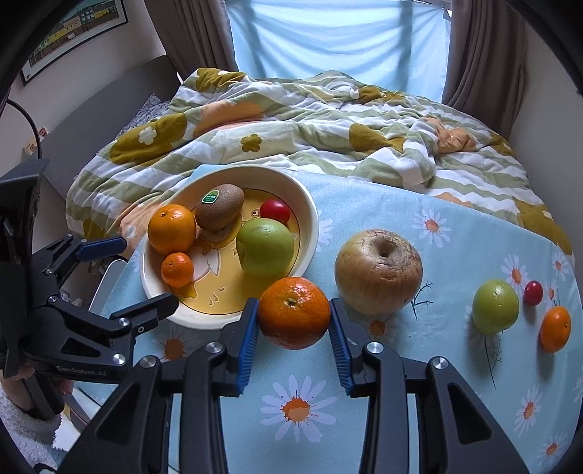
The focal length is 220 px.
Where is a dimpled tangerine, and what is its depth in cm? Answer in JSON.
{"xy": [294, 312], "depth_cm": 10.4}
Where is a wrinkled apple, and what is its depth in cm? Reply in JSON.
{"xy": [379, 272], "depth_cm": 14.5}
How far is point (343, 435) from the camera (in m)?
0.135
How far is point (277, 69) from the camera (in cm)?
109.8
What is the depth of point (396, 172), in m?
0.433
